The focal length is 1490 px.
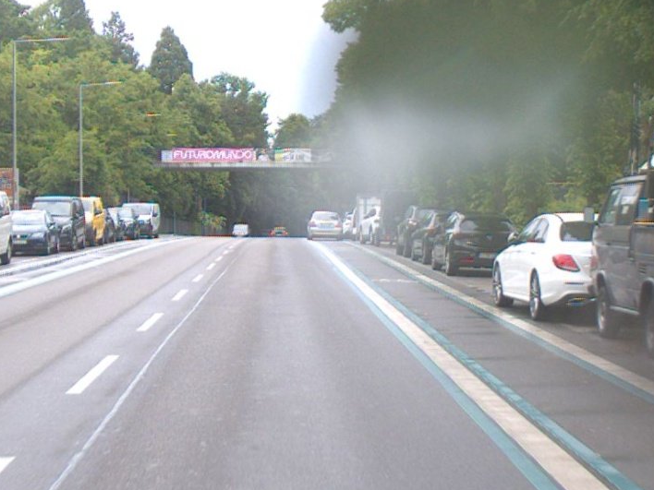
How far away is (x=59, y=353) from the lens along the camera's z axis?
49.2ft

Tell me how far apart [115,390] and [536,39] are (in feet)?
82.4

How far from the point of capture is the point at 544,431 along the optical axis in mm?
10162

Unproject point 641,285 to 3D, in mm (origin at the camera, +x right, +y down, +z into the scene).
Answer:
(3511, 429, 16744)

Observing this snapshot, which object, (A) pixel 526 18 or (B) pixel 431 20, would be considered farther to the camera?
(B) pixel 431 20

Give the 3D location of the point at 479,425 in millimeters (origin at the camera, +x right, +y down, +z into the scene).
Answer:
(1050, 1184, 10289)

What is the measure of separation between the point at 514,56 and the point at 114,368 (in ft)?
99.8

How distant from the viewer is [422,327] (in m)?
18.5

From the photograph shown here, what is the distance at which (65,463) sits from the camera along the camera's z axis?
875 cm

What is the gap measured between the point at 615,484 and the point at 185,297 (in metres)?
15.7

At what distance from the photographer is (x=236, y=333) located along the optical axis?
56.2ft

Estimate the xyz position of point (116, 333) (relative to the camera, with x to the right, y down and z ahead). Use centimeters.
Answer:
(-247, 98, 1746)

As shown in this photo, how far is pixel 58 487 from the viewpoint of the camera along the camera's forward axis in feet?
25.9

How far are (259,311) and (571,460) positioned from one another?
11.8 metres

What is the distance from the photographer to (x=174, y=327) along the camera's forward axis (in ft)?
58.4

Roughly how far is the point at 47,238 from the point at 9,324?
101 ft

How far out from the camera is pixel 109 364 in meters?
13.9

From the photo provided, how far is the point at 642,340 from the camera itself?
17.4 meters

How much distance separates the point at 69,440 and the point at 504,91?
112 feet
